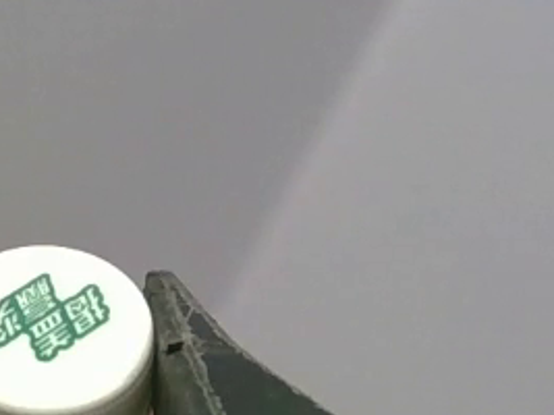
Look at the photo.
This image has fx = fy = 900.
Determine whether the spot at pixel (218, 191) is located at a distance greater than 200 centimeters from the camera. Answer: No
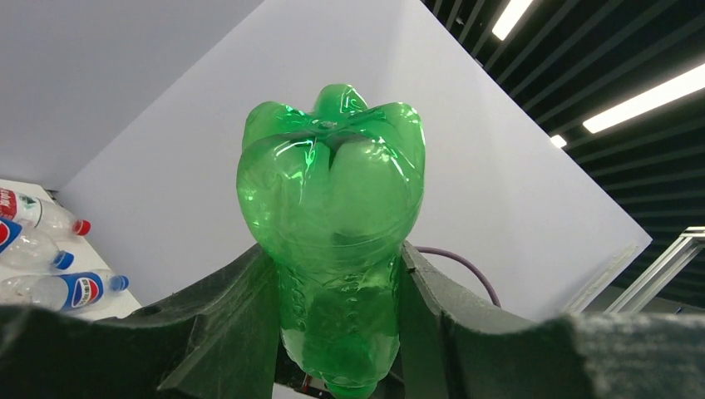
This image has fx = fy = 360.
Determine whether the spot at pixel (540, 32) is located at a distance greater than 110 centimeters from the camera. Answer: Yes
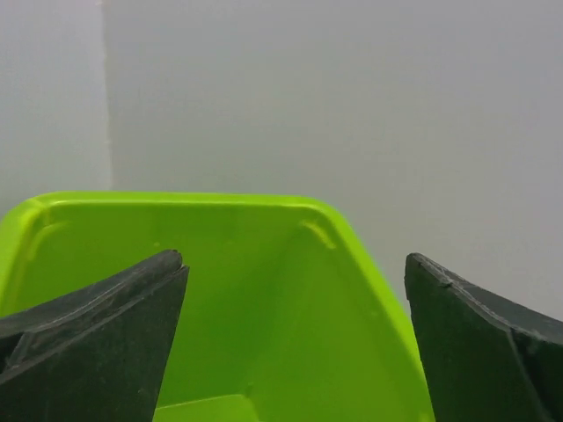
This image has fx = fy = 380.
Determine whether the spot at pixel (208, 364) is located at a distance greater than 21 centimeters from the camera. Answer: Yes
